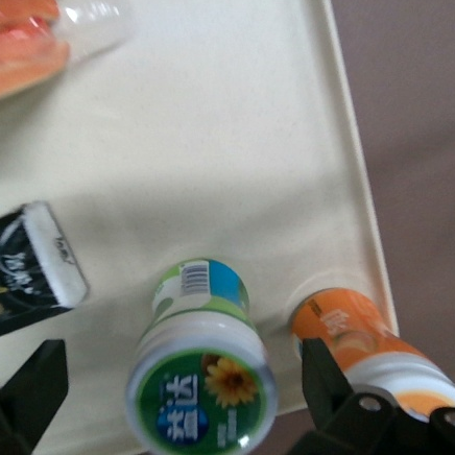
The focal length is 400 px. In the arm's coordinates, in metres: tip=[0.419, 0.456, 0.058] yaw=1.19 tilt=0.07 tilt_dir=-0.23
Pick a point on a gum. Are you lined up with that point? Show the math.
Gum: pixel (200, 373)
Spot straight below the gripper: (188, 343)
Gap right in the picture: about 0.005 m
Gap up in the picture: about -0.002 m
Picture right, in the arm's axes = (cos(yaw), sin(yaw)) = (cos(1.19), sin(1.19)) = (0.372, 0.928)
Picture up, in the arm's axes = (-sin(yaw), cos(yaw)) = (-0.928, 0.372)
Move = gap right * picture right + gap up * picture up = 0.005 * (0.372, 0.928) + (-0.002) * (-0.928, 0.372) = (0.004, 0.004) m
Target = tip + move = (0.419, 0.456) + (0.004, 0.004) = (0.423, 0.460) m
Length of the move = sqrt(0.004^2 + 0.004^2) = 0.006 m
Lined up (within 0.02 m)? 0.006 < 0.02, so yes
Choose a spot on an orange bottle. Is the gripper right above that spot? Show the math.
Orange bottle: pixel (365, 345)
Spot straight below the gripper: (188, 343)
Gap right in the picture: about 0.075 m
Gap up in the picture: about -0.012 m
Picture right, in the arm's axes = (cos(yaw), sin(yaw)) = (cos(1.19), sin(1.19)) = (0.372, 0.928)
Picture up, in the arm's axes = (-sin(yaw), cos(yaw)) = (-0.928, 0.372)
Move = gap right * picture right + gap up * picture up = 0.075 * (0.372, 0.928) + (-0.012) * (-0.928, 0.372) = (0.039, 0.065) m
Target = tip + move = (0.419, 0.456) + (0.039, 0.065) = (0.458, 0.521) m
Length of the move = sqrt(0.039^2 + 0.065^2) = 0.076 m
Lined up (within 0.02 m)? 0.076 >= 0.02, so no
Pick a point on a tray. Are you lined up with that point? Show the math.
Tray: pixel (230, 132)
Spot straight below the gripper: (188, 343)
Gap right in the picture: about 0.020 m
Gap up in the picture: about 0.078 m
Picture right, in the arm's axes = (cos(yaw), sin(yaw)) = (cos(1.19), sin(1.19)) = (0.372, 0.928)
Picture up, in the arm's axes = (-sin(yaw), cos(yaw)) = (-0.928, 0.372)
Move = gap right * picture right + gap up * picture up = 0.020 * (0.372, 0.928) + 0.078 * (-0.928, 0.372) = (-0.065, 0.048) m
Target = tip + move = (0.419, 0.456) + (-0.065, 0.048) = (0.354, 0.504) m
Length of the move = sqrt((-0.065)^2 + 0.048^2) = 0.081 m
Lined up (within 0.02 m)? 0.081 >= 0.02, so no
